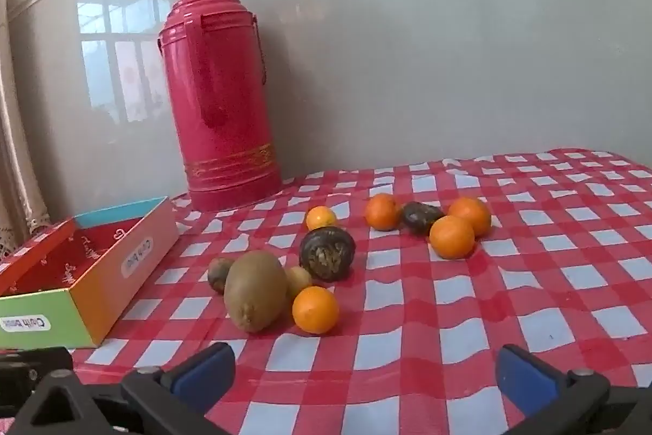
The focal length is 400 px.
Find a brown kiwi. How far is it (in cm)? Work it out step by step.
Pixel: (256, 286)
Edge pixels: (255, 251), (255, 332)
Size in pixels = 332 - 251 = 81 px
Real size ~ 5.8 cm
Depth = focal length * real size / size in pixels = 400 * 5.8 / 81 = 28.6 cm
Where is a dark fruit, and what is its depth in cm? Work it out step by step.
Pixel: (327, 249)
Edge pixels: (300, 244), (352, 260)
Size in pixels = sqrt((352 - 300)**2 + (260 - 244)**2) = 54 px
Real size ~ 4.5 cm
Depth = focal length * real size / size in pixels = 400 * 4.5 / 54 = 33.3 cm
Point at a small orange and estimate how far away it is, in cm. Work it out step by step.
Pixel: (316, 306)
Edge pixels: (299, 293), (332, 326)
Size in pixels = sqrt((332 - 299)**2 + (326 - 293)**2) = 47 px
Real size ~ 3.2 cm
Depth = focal length * real size / size in pixels = 400 * 3.2 / 47 = 27.2 cm
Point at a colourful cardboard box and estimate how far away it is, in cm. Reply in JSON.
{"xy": [94, 272], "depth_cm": 28.8}
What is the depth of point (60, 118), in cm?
65.8
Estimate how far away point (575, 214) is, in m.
0.398
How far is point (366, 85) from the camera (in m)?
0.628
